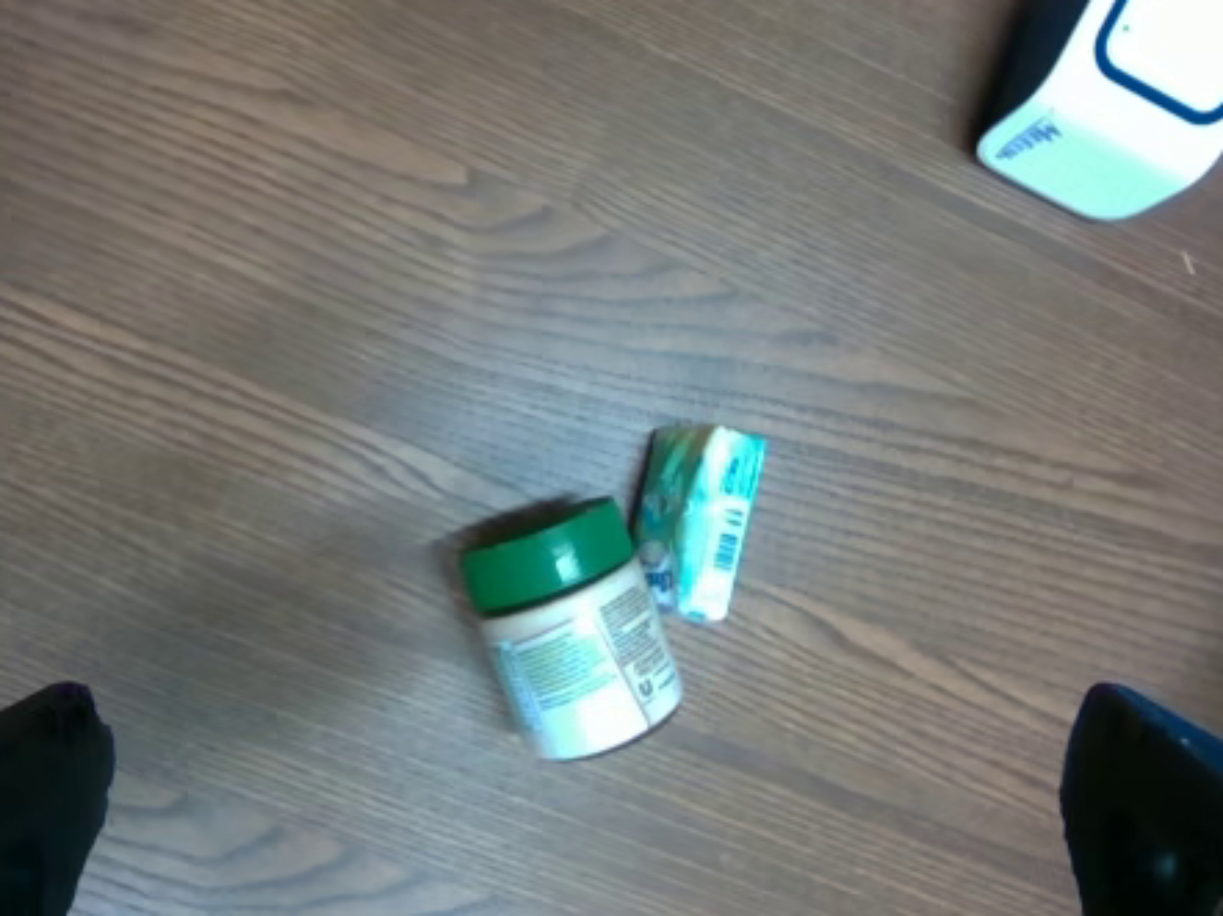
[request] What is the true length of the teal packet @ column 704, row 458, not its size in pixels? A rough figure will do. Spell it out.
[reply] seventy-three millimetres
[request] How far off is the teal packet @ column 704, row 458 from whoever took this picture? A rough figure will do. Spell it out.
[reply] three hundred fifty-six millimetres
